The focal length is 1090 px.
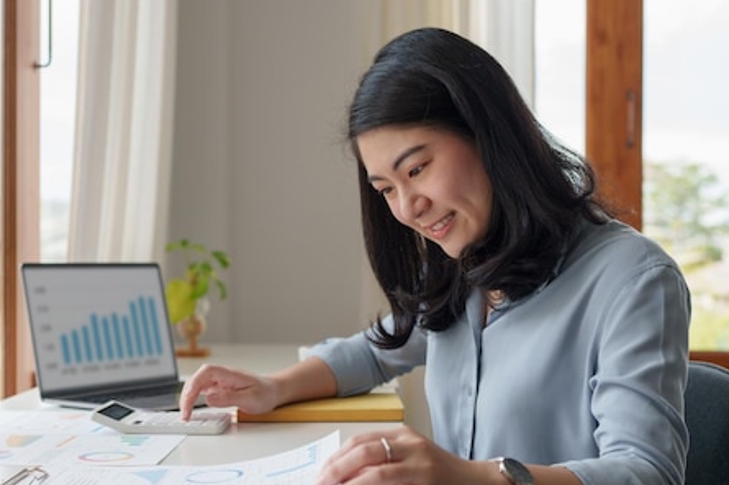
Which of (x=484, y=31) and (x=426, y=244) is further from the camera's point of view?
(x=484, y=31)

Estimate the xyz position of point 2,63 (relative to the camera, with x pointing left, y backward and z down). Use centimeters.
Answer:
(76, -225, -38)

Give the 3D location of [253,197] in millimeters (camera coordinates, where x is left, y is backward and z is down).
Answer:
(323, -3151, -131)

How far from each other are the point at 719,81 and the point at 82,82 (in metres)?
1.92

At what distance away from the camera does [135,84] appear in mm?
2719

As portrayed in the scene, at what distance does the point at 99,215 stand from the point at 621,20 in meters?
1.67

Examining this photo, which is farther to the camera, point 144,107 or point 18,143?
point 144,107

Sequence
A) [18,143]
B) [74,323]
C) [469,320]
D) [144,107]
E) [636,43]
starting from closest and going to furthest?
[469,320]
[74,323]
[18,143]
[144,107]
[636,43]

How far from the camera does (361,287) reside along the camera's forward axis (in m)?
3.10

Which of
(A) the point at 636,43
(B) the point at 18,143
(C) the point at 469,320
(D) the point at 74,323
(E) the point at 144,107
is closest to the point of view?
(C) the point at 469,320

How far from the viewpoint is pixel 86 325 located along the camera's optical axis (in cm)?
191

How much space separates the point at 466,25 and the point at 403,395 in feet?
3.43

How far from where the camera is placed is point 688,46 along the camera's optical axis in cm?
332

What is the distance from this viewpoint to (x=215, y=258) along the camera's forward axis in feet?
9.43

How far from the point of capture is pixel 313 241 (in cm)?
315

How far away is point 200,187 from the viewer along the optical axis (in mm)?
3114

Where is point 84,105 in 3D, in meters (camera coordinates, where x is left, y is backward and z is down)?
(0.64, -2.46, -0.31)

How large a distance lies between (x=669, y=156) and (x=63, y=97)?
181 cm

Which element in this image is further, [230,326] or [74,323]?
[230,326]

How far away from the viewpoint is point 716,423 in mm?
1375

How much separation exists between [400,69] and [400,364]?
0.60 m

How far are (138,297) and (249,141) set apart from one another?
1175 mm

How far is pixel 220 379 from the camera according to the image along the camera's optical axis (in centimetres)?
162
